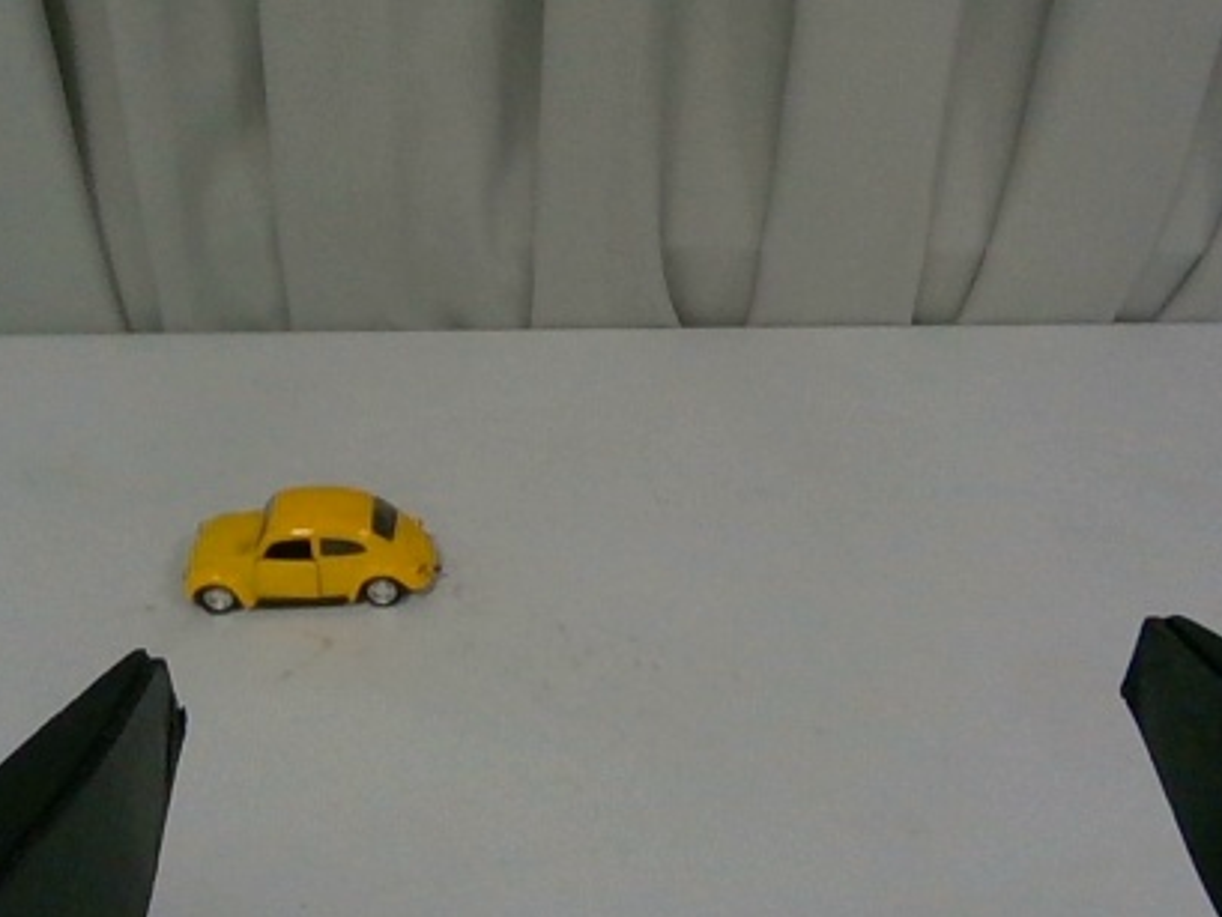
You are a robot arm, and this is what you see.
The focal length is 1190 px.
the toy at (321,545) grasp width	4.4 centimeters
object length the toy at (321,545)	9.4 centimeters
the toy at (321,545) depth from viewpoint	44.5 centimeters
